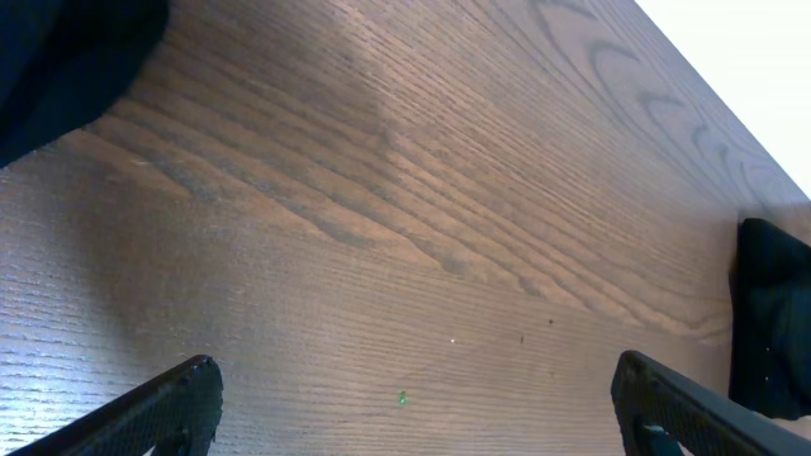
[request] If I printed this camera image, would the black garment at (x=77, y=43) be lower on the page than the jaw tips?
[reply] no
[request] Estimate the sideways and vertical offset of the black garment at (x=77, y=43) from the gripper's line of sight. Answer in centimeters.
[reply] 12.7 centimeters left, 6.7 centimeters up
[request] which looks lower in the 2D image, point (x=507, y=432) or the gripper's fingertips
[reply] point (x=507, y=432)
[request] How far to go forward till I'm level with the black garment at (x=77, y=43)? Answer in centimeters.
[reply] around 10.1 centimeters
